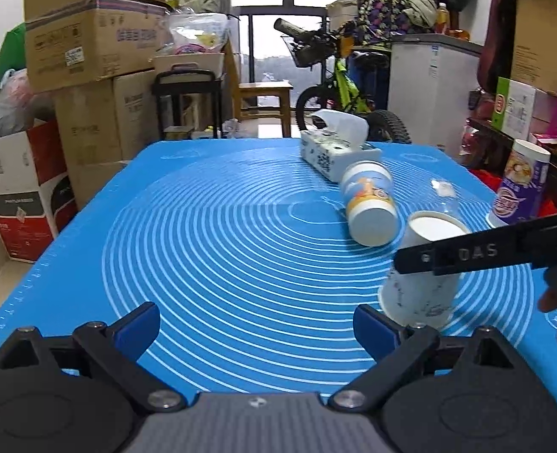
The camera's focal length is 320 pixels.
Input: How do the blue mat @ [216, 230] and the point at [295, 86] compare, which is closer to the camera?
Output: The blue mat @ [216, 230]
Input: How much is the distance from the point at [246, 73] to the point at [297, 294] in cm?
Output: Approximately 310.5 cm
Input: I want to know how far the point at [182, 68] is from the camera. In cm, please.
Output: Approximately 78.4 cm
